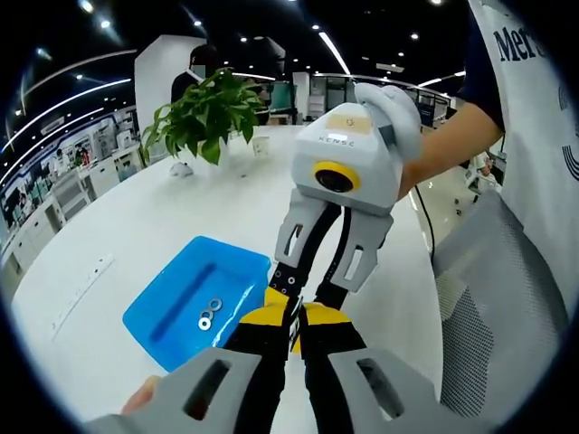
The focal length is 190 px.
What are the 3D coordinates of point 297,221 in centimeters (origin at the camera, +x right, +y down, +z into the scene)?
(0.3, 0.3, 15.7)

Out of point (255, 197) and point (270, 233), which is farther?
point (255, 197)

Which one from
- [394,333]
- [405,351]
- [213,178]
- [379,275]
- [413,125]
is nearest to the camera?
[413,125]

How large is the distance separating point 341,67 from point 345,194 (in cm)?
647.7

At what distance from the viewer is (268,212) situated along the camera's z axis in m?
0.400

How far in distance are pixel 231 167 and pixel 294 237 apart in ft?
1.878

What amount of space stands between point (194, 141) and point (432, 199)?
104.93 inches

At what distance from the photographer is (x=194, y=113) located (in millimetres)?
379

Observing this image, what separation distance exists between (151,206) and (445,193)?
324.5cm

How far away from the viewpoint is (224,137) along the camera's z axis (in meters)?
0.483

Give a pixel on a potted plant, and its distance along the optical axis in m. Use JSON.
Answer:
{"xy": [206, 112], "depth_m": 0.372}

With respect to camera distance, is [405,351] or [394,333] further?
[394,333]

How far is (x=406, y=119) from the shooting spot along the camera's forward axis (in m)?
0.087

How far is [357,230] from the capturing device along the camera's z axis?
0.138 metres

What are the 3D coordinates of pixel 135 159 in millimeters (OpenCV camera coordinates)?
(-2927, -1078, 2512)

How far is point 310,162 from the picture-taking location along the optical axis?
0.347ft

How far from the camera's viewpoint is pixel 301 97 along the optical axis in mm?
5495

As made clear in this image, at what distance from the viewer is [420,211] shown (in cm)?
184.0
